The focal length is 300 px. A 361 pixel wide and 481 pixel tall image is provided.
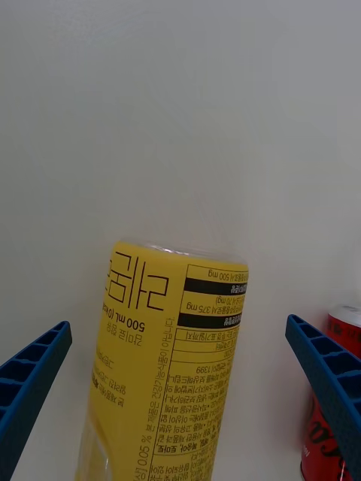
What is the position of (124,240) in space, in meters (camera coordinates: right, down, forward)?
(-0.030, -0.001, 0.163)

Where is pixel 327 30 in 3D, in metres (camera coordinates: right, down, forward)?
(0.092, -0.131, 0.182)

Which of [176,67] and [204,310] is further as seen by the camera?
[176,67]

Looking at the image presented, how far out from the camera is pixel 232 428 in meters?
0.184

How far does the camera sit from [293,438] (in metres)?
0.192

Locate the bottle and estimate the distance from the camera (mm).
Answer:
(173, 375), 109 mm

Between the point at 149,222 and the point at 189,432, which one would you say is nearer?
the point at 189,432

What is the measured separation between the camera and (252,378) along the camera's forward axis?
0.606 feet

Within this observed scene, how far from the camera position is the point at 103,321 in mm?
123

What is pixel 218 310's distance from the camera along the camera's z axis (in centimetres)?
11.3

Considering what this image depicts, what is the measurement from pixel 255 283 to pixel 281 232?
35 mm

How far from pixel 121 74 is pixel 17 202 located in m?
0.089

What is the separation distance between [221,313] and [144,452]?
0.193ft

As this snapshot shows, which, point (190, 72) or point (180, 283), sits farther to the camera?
point (190, 72)

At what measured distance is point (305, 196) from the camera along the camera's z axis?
0.608ft

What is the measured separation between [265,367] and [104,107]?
182 millimetres

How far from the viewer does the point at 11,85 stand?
0.152 meters

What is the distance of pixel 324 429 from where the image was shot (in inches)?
6.35
